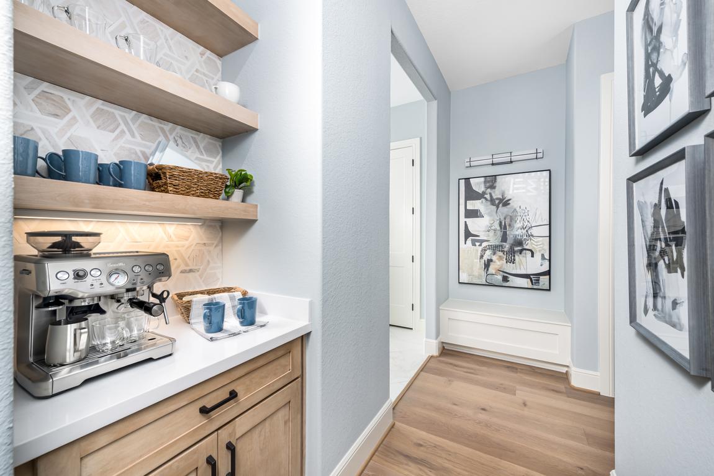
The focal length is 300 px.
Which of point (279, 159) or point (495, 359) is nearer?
point (279, 159)

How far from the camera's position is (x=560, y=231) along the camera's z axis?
287 cm

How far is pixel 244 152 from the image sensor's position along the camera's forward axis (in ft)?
4.85

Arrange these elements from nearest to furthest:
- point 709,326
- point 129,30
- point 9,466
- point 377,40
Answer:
1. point 9,466
2. point 709,326
3. point 129,30
4. point 377,40

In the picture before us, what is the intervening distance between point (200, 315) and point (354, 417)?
893 millimetres

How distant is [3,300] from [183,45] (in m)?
1.37

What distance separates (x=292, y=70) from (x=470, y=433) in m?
2.21

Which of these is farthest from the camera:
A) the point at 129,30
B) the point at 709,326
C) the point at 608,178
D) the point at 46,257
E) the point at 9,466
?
the point at 608,178

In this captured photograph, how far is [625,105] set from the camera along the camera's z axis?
116 cm

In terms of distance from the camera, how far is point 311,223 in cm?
125

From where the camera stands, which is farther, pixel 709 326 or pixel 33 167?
pixel 33 167

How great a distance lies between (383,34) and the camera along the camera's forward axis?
5.70 feet

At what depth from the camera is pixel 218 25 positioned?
1323 millimetres

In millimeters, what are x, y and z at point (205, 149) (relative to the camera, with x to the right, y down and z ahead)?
(-756, -444, 1495)

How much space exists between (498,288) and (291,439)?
8.66 feet

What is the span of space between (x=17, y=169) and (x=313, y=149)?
87cm

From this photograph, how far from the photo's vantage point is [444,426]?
1.87m

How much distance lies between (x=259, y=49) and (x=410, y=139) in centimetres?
264

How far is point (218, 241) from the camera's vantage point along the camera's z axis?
1.55 meters

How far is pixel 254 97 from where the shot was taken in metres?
1.43

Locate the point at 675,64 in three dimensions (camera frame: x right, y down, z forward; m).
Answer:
(0.80, -0.44, 0.76)

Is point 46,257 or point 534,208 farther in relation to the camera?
point 534,208

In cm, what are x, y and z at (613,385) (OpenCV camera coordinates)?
(189, 109, 221)
